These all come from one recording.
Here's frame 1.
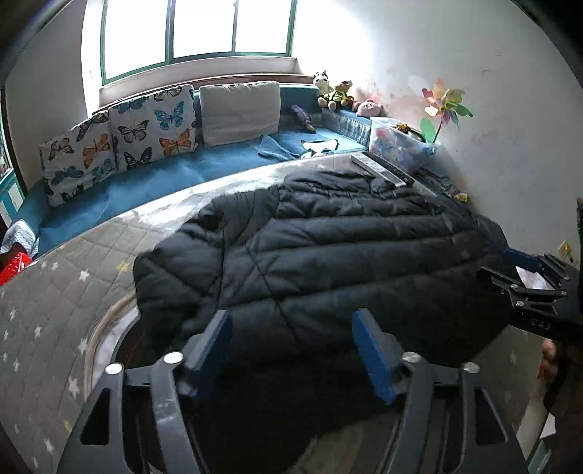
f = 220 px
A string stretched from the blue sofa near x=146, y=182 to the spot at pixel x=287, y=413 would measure 157.3 cm.
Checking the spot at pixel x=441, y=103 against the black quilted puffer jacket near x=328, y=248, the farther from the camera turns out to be the spot at pixel x=441, y=103.
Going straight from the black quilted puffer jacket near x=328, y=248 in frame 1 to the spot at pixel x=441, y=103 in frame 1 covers 153.6 cm.
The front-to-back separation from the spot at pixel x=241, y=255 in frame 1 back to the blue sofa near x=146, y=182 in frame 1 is 103.5 cm.
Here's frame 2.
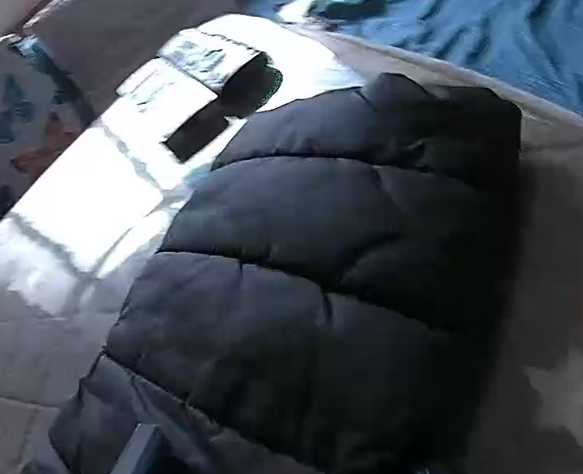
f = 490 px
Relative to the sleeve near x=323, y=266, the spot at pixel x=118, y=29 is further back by 113.4 cm.
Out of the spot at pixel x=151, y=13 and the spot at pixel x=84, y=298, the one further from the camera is the spot at pixel x=151, y=13.
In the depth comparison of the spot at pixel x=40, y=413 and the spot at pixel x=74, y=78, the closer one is the spot at pixel x=40, y=413.
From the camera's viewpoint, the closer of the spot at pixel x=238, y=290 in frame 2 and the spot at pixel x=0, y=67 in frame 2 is the spot at pixel x=238, y=290 in frame 2.
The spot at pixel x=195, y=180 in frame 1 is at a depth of 126.4 cm.
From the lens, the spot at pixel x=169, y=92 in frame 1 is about 124.7 cm away.
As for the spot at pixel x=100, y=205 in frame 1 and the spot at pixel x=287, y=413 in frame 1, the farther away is the spot at pixel x=100, y=205 in frame 1.
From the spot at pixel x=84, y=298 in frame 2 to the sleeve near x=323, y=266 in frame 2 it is 18.9 cm.
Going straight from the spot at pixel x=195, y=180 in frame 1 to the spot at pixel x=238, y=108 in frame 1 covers 86.8 cm.
